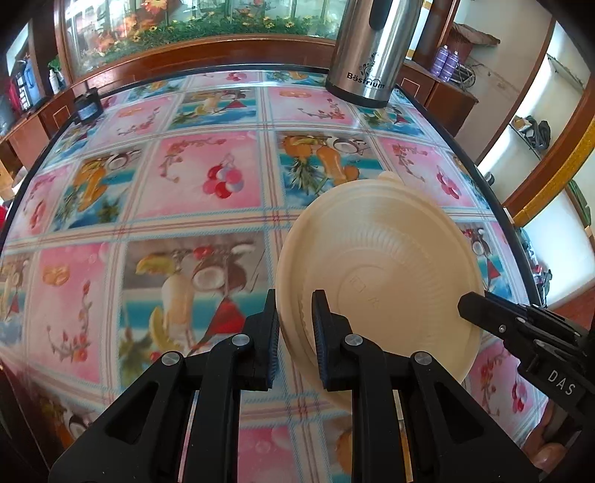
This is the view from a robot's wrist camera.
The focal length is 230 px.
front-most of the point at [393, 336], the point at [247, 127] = The point at [393, 336]
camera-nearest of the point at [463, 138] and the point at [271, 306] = The point at [271, 306]
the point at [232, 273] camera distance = 0.16 m
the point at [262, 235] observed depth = 0.18 m
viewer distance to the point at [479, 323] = 0.10 m
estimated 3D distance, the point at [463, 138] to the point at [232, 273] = 1.66 m
